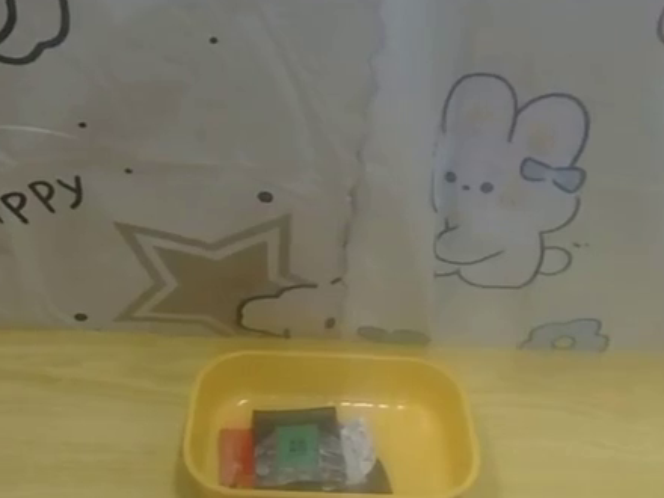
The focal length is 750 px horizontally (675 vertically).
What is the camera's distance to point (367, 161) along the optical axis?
62.7 centimetres

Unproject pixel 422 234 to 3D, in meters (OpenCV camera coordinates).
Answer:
(0.082, -0.015, 0.695)

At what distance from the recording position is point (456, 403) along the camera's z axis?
70.0 cm

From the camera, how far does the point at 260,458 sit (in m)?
0.67

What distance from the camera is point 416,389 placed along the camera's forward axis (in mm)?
715

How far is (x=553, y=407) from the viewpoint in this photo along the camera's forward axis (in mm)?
763

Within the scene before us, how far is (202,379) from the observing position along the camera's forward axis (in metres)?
0.67

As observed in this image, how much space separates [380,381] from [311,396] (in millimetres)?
68

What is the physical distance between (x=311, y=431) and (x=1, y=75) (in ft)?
1.41

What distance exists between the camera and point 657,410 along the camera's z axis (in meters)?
0.78

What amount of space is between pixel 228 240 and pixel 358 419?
0.733ft

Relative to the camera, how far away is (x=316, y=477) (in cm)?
65.5

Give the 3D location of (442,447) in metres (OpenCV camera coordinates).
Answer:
(0.100, 0.202, 0.691)

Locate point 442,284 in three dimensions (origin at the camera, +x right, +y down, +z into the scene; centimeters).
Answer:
(10.9, 3.9, 74.6)

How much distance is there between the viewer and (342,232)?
0.69m
